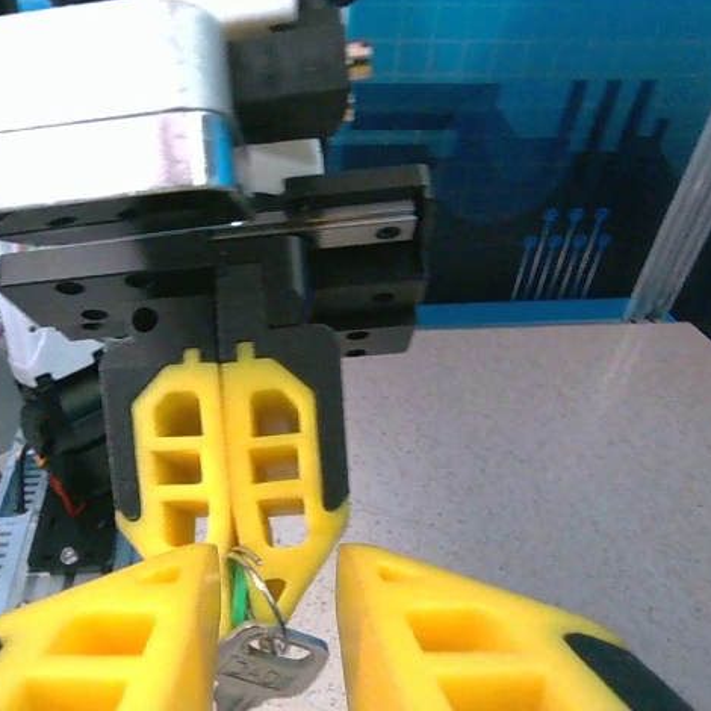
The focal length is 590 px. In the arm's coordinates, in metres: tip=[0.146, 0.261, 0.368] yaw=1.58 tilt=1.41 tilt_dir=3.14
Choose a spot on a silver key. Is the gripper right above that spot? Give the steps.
Silver key: pixel (256, 673)
Going straight down, the gripper lands at: (268, 707)
Gap right in the image ≈ -0.003 m
Gap up in the image ≈ 0.005 m
Image right, in the arm's axes = (cos(yaw), sin(yaw)) = (cos(1.58), sin(1.58)) = (-0.009, 1.000)
Image up, in the arm's axes = (-sin(yaw), cos(yaw)) = (-1.000, -0.009)
Move = gap right × image right + gap up × image up = -0.003 × (-0.009, 1.000) + 0.005 × (-1.000, -0.009) = (-0.005, -0.003) m
New position = tip + move = (0.146, 0.261) + (-0.005, -0.003) = (0.141, 0.258) m
Distance to move = √((-0.005)² + (-0.003)²) = 0.006 m
Lined up (within 0.02 m)? 0.006 < 0.02, so yes
